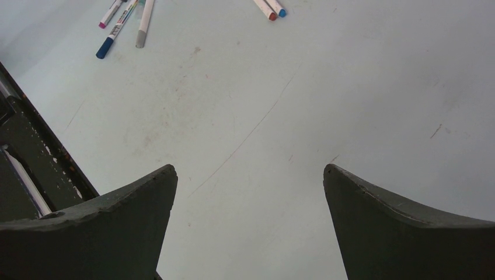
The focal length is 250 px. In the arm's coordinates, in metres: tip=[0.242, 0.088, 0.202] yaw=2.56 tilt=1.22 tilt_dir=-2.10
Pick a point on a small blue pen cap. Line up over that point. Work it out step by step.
Small blue pen cap: pixel (105, 46)
Going straight down, the gripper lands at: (271, 201)
Offset right in the picture ≈ -0.286 m
Offset up in the picture ≈ 0.271 m
Picture right, in the arm's axes = (cos(yaw), sin(yaw)) = (cos(2.56), sin(2.56)) = (-0.836, 0.549)
Picture up, in the arm's axes = (-sin(yaw), cos(yaw)) = (-0.549, -0.836)
Move = offset right * picture right + offset up * picture up = -0.286 * (-0.836, 0.549) + 0.271 * (-0.549, -0.836) = (0.090, -0.384) m
Goal = tip + move = (0.242, 0.088) + (0.090, -0.384) = (0.332, -0.296) m
Length of the move = sqrt(0.090^2 + (-0.384)^2) = 0.394 m
Lined up already (within 0.02 m)? 0.394 >= 0.02, so no
